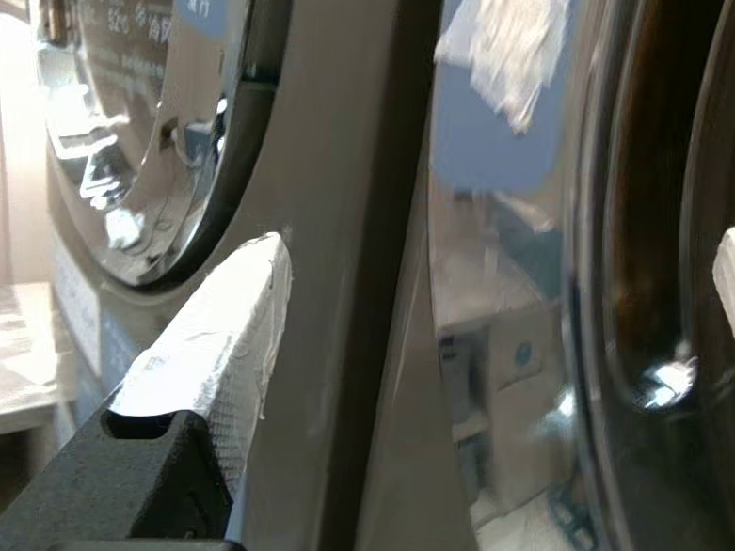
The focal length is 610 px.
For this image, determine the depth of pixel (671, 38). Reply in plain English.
Seen from the camera, pixel (671, 38) lies at a depth of 161mm.

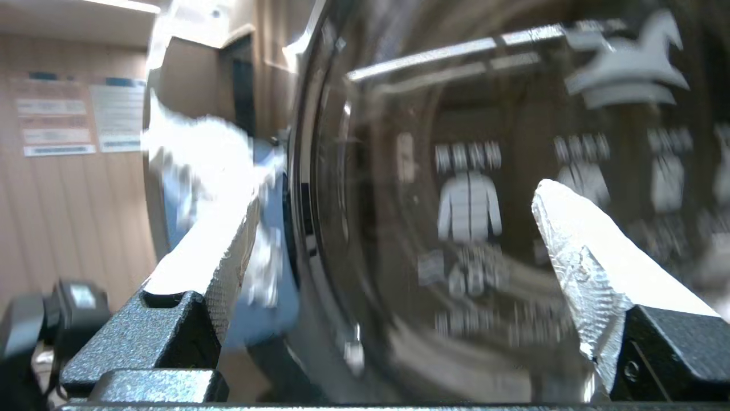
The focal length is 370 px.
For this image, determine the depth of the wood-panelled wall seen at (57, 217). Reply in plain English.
Seen from the camera, the wood-panelled wall seen at (57, 217) lies at a depth of 1497mm.

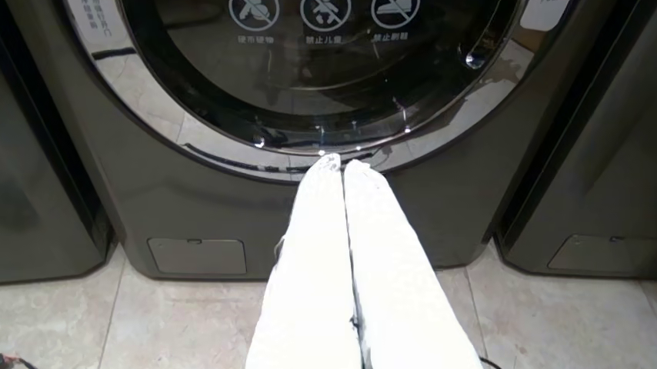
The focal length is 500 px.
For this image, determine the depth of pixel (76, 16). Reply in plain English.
Seen from the camera, pixel (76, 16) lies at a depth of 517mm.

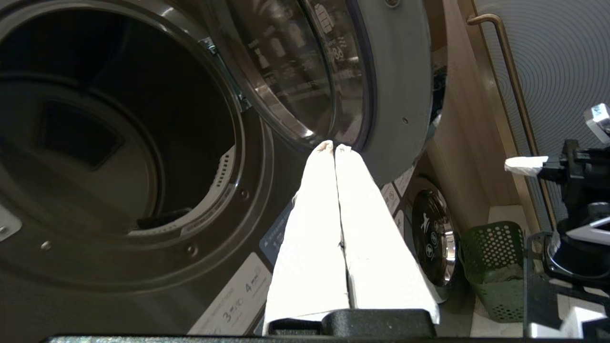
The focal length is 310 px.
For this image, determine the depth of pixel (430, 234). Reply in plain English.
Seen from the camera, pixel (430, 234) lies at a depth of 1345mm.

